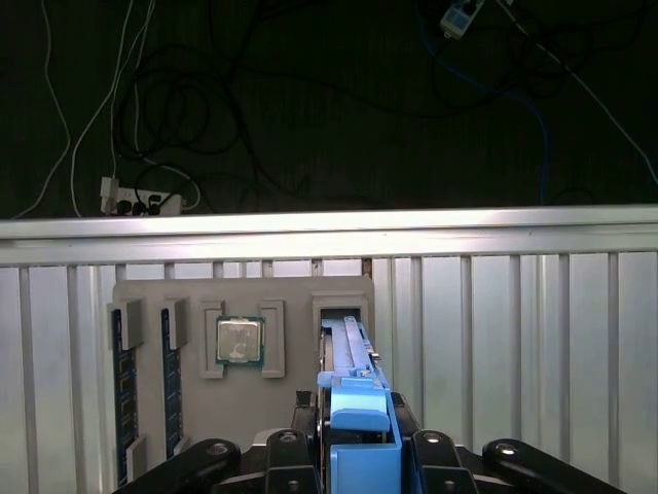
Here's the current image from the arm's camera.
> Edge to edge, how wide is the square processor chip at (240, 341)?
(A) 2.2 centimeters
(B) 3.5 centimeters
B
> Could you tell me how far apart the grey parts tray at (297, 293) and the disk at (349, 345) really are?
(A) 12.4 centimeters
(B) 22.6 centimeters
A
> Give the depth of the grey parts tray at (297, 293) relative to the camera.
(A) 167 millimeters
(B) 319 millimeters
B
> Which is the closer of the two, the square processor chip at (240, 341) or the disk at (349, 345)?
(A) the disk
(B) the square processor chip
A
